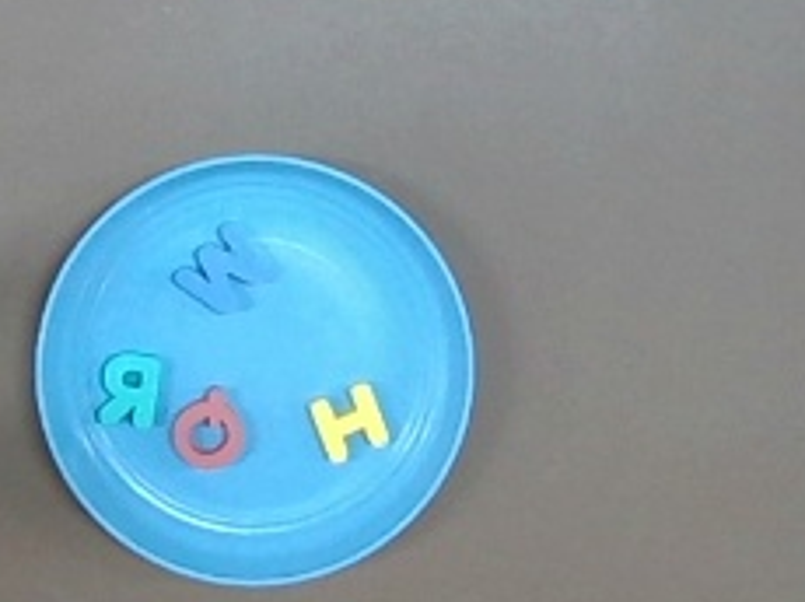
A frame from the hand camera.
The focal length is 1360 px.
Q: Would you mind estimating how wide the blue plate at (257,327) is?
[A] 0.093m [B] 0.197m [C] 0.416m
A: B
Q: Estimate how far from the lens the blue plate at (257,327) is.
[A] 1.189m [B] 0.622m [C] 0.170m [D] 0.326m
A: B
